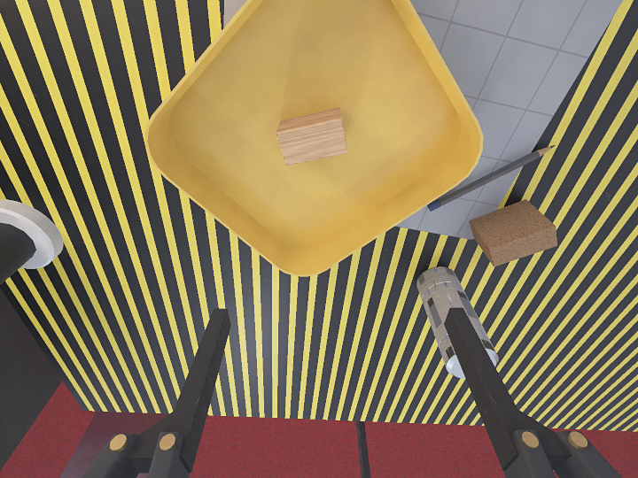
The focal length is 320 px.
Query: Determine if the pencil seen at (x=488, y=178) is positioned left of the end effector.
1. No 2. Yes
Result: 1. No
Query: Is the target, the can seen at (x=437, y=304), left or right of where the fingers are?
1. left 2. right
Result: 2. right
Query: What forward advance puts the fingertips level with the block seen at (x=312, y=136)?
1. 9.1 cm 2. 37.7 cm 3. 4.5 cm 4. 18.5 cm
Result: 4. 18.5 cm
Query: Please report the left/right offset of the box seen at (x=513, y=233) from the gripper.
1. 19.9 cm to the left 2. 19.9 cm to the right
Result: 2. 19.9 cm to the right
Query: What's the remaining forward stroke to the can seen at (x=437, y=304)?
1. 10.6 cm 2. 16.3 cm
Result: 2. 16.3 cm
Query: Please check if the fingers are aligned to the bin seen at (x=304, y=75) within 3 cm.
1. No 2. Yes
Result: 1. No
